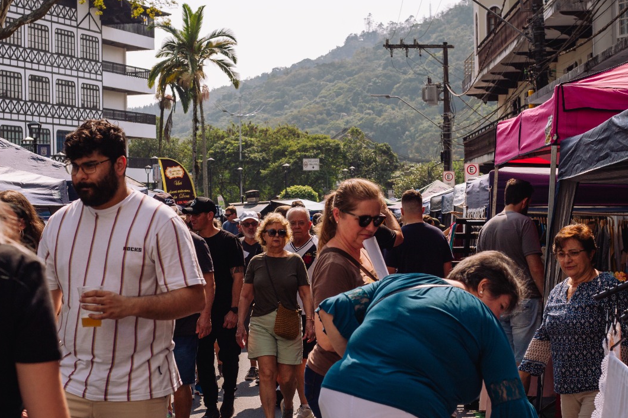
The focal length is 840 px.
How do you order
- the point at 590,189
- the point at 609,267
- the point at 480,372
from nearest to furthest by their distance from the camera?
the point at 480,372
the point at 609,267
the point at 590,189

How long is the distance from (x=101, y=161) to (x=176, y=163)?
692 inches

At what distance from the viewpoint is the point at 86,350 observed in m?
3.70

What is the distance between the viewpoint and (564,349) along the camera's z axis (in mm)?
5442

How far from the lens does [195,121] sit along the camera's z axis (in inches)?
2023

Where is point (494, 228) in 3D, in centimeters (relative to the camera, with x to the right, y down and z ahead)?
(180, 19, 838)

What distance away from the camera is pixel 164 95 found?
55187 millimetres

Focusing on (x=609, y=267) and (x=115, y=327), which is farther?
(x=609, y=267)

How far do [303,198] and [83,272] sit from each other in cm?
7088

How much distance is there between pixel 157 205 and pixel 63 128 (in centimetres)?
5112

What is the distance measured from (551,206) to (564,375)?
243 centimetres

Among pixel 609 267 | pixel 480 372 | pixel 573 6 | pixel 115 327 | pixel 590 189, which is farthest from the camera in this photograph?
pixel 573 6

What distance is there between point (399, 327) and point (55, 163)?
31.1 ft

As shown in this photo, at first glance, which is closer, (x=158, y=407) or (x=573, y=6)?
(x=158, y=407)

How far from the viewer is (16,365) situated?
1.98 metres

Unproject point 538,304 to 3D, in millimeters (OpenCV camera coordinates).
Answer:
(2184, 928, 8178)

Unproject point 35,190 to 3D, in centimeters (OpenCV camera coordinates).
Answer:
(-326, -21, 972)

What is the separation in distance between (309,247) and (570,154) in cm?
320

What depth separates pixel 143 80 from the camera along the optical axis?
59.8 metres

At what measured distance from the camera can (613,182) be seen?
29.4 feet

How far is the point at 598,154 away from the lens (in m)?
6.10

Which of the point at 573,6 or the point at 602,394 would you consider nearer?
the point at 602,394

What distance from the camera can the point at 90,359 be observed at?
3682mm
